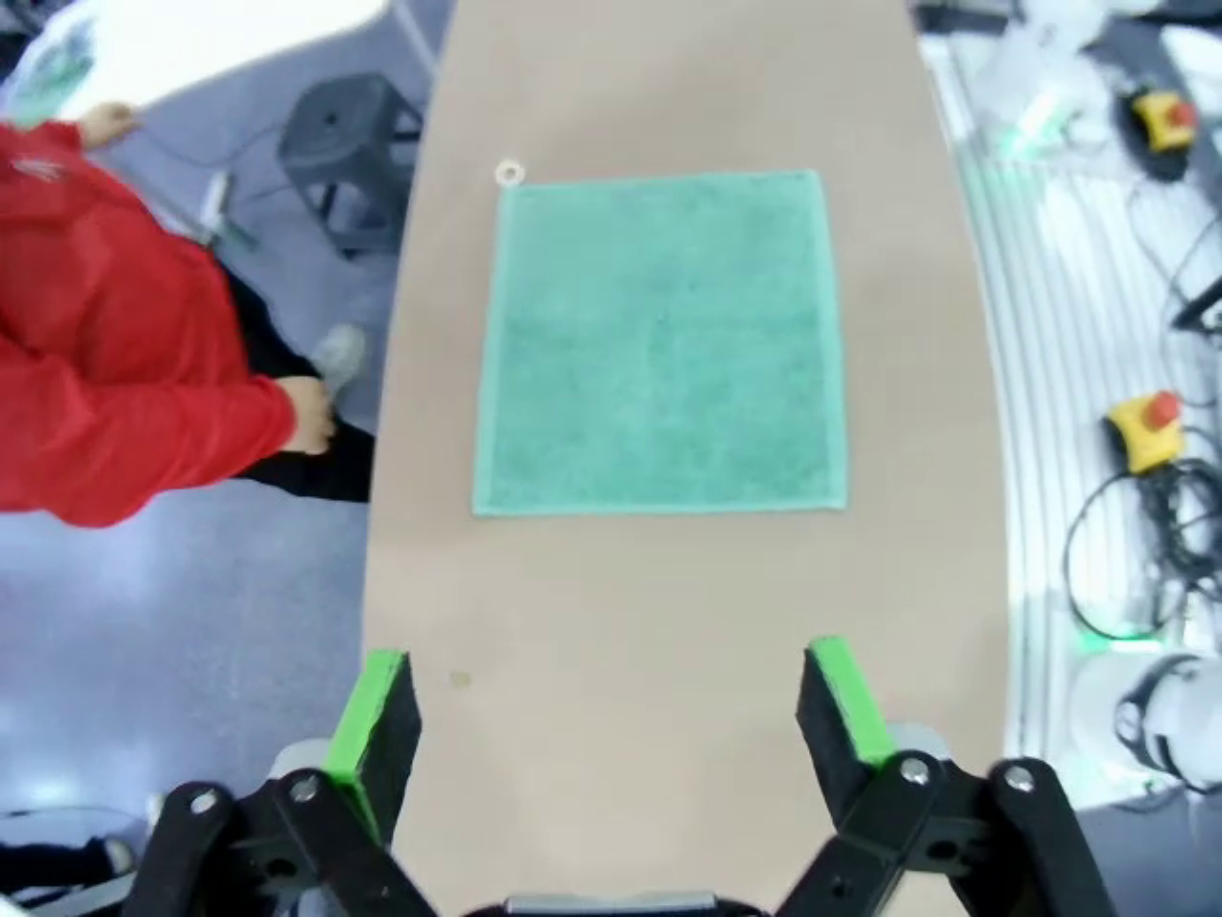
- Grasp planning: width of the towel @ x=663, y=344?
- approximately 33.9 centimetres
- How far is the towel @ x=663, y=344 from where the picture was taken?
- approximately 63.6 centimetres
